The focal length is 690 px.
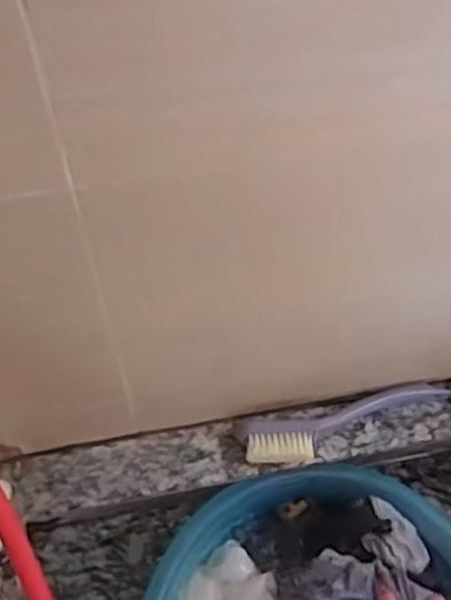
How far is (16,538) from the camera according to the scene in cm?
57.5

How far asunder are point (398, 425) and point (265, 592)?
212mm

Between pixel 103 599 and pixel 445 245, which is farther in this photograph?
pixel 103 599

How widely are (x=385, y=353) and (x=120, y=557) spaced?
378 millimetres

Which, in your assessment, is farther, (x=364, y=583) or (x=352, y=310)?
(x=352, y=310)

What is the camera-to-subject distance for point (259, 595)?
72.0 cm

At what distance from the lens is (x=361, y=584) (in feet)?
2.246

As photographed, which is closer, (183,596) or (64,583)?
(183,596)

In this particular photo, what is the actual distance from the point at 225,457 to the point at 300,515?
11.7 centimetres

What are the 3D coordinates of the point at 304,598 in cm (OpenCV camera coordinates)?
(7.7, 28.5, 69.6)

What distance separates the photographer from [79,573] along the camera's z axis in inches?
31.85

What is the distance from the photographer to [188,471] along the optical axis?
2.287ft

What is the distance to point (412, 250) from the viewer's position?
2.429ft

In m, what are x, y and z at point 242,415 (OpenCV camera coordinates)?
(0.019, 0.115, 0.715)

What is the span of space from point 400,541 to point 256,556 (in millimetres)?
148

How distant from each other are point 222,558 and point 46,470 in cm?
20.0

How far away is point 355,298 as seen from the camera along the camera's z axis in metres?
0.762

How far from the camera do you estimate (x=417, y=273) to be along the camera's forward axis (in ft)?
2.434

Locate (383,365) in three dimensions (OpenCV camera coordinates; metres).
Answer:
(0.179, 0.072, 0.784)

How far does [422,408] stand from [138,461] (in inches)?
11.64

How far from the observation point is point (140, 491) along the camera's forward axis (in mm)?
687
